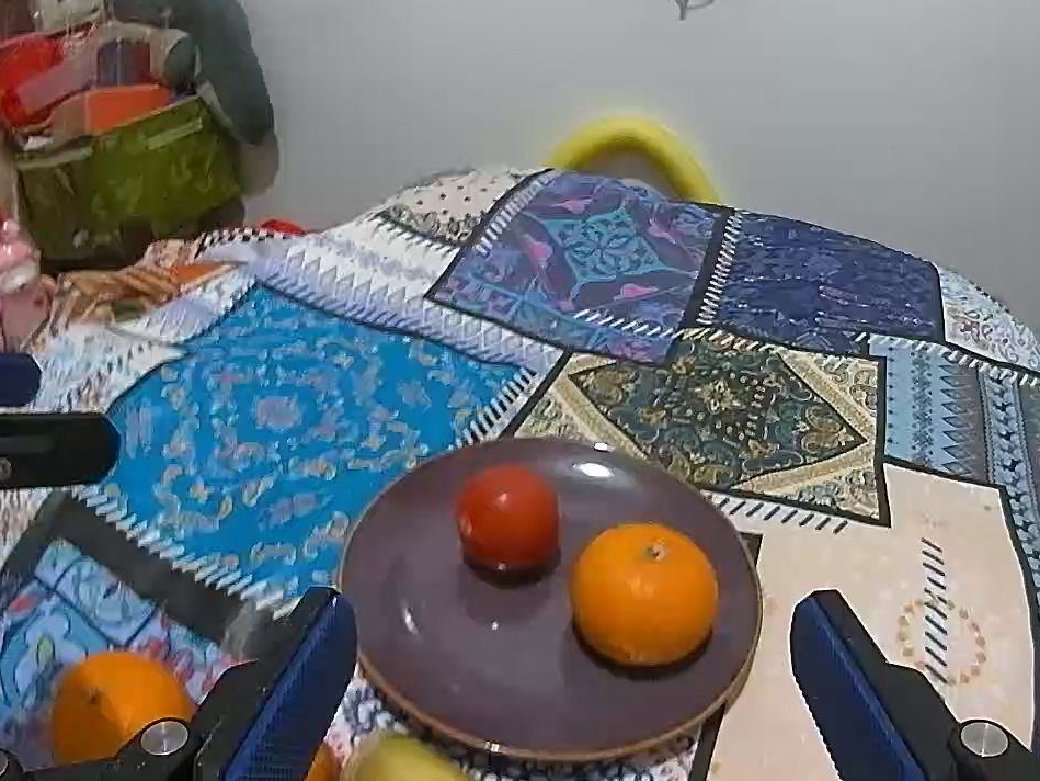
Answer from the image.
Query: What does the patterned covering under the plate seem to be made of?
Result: It seems to be made of fabric.
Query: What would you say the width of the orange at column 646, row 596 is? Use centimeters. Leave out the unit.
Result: 6.2
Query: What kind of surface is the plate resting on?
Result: A colourful patchwork-patterned cloth
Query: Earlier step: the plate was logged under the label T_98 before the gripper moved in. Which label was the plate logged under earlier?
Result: T_98
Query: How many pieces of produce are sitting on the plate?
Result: Two
